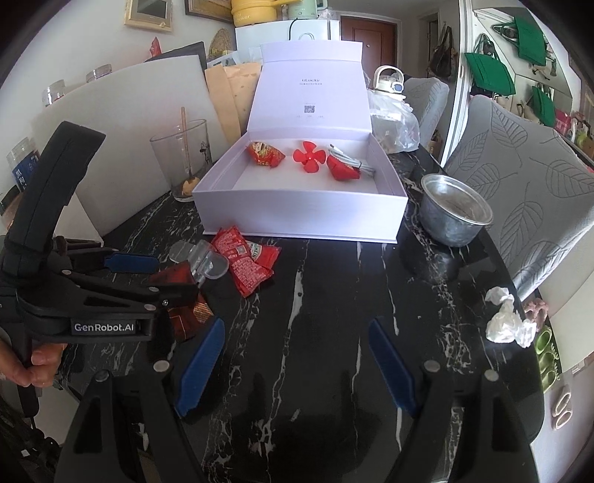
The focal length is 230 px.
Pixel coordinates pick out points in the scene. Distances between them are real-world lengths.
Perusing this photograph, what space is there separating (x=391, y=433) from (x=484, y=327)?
0.441 ft

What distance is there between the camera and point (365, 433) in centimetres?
11.6

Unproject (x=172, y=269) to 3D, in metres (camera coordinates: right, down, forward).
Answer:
(-0.114, 0.012, 0.188)

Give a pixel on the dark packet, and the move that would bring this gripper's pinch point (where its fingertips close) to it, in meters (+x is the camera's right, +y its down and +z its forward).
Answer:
(183, 319), offset (-0.095, 0.016, 0.041)

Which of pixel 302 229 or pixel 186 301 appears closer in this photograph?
pixel 186 301

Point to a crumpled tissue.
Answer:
[509, 320]

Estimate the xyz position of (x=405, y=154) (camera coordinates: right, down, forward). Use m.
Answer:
(0.240, -0.225, 0.421)

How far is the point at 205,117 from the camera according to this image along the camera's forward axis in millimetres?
362

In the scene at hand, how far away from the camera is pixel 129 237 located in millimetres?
269

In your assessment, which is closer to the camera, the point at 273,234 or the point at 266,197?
the point at 266,197

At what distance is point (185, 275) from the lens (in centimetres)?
18.7

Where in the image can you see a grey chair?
(520,178)

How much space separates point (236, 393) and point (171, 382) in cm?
9.3

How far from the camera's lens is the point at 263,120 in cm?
36.2

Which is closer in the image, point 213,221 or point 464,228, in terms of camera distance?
point 464,228

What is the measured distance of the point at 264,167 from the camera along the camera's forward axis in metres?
0.363

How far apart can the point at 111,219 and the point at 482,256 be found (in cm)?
54.0

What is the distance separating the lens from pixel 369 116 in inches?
13.48

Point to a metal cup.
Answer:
(455, 212)

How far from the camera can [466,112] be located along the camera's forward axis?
4.029 feet

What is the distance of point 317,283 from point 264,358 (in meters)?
0.082
